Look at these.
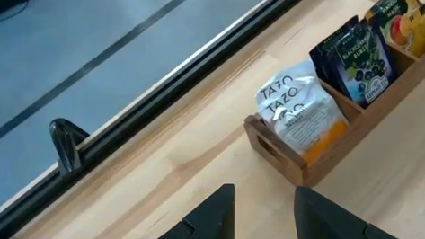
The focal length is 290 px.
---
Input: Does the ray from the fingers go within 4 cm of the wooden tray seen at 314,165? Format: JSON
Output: {"result": false}
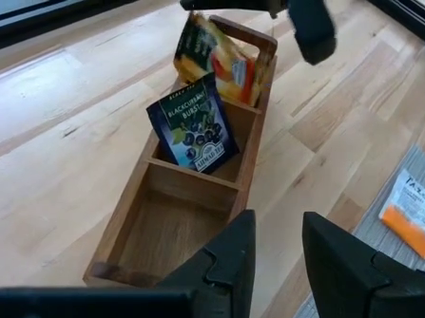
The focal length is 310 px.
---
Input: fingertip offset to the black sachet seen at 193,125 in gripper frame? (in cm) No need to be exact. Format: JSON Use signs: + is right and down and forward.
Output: {"right_cm": -6, "down_cm": -1, "forward_cm": 13}
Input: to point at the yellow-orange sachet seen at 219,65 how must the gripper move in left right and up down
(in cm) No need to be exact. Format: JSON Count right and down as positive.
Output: {"right_cm": -4, "down_cm": -5}
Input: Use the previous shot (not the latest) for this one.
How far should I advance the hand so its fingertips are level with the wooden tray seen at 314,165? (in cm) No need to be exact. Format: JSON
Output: {"result_cm": 14}
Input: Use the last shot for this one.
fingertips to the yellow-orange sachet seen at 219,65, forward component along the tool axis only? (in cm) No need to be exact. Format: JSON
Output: {"result_cm": 18}
